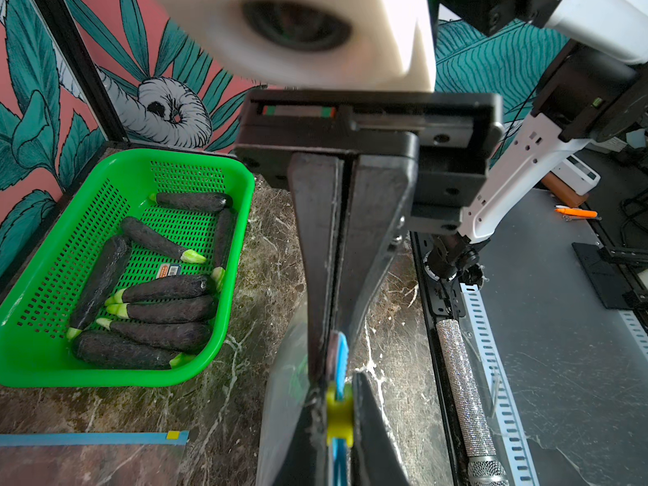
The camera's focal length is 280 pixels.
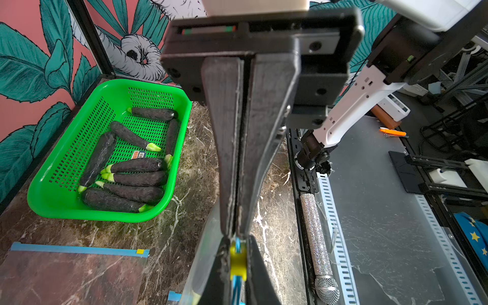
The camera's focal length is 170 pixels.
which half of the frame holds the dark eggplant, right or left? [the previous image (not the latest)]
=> Left.
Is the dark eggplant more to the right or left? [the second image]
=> Left.
